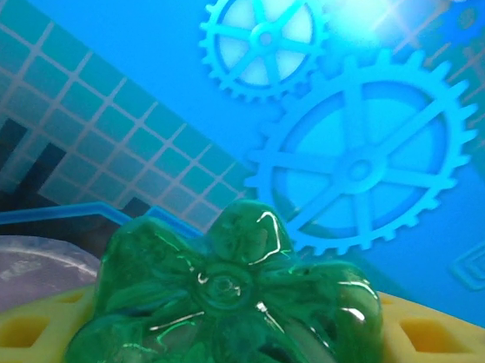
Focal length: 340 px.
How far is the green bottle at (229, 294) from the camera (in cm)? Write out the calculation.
Actual span: about 5.9 cm
Endpoints: (96, 294), (375, 294)
Span in the image = 375 - 96 = 279 px
Depth = focal length * actual span / span in the image = 340 * 5.9 / 279 = 7.2 cm
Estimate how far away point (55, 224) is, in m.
0.407
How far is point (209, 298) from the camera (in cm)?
6.8
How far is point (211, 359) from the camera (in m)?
0.063
